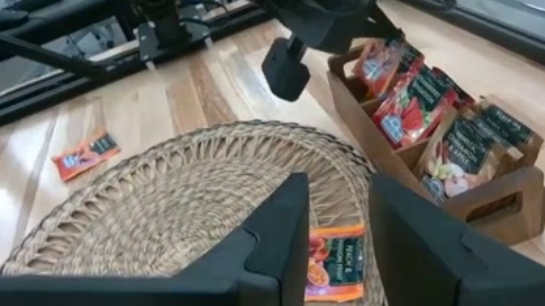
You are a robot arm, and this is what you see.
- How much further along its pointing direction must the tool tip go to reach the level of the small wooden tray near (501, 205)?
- 146 mm
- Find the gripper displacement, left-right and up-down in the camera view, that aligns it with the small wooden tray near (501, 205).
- Right 124 mm, down 100 mm
